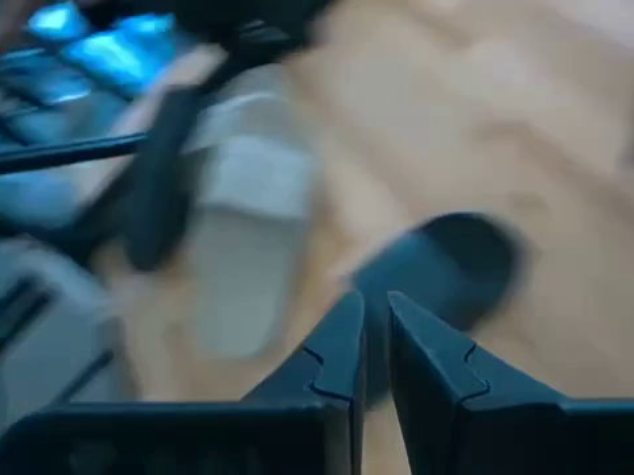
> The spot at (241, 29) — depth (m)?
The spot at (241, 29) sits about 0.529m away.
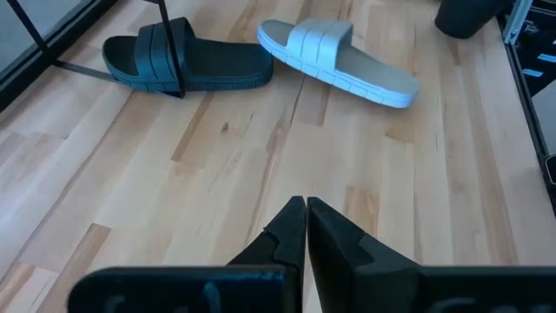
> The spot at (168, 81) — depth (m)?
The spot at (168, 81) sits about 0.369m away.
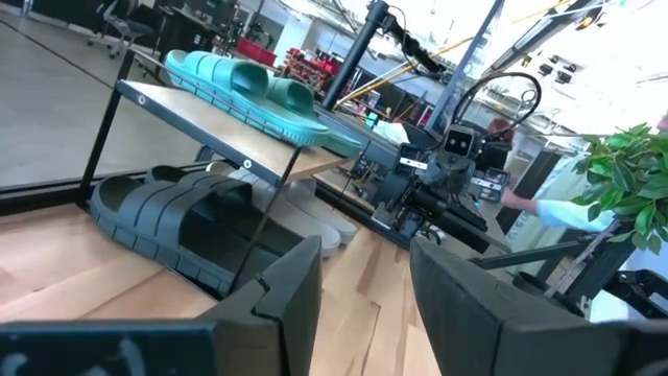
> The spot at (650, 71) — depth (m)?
The spot at (650, 71) sits about 3.017m away.
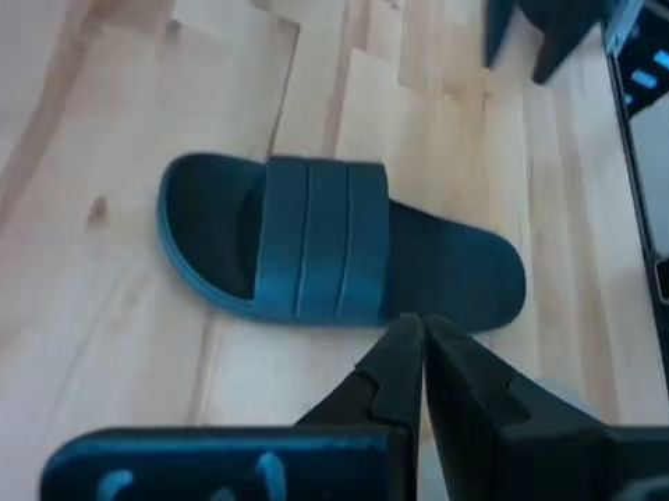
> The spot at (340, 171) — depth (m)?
The spot at (340, 171) sits about 0.252m away.
